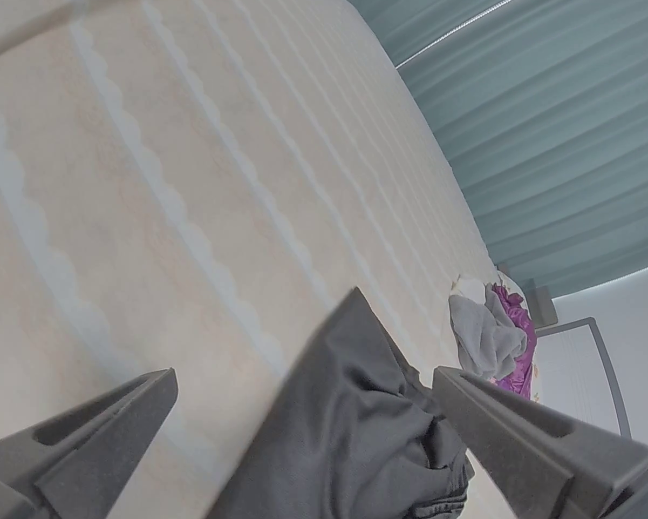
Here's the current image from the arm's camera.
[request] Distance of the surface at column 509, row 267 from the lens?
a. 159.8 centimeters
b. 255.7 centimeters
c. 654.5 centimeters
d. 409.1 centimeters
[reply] a
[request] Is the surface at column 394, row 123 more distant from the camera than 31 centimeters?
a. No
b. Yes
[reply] b
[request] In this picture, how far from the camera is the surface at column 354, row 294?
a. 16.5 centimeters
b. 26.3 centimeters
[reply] b
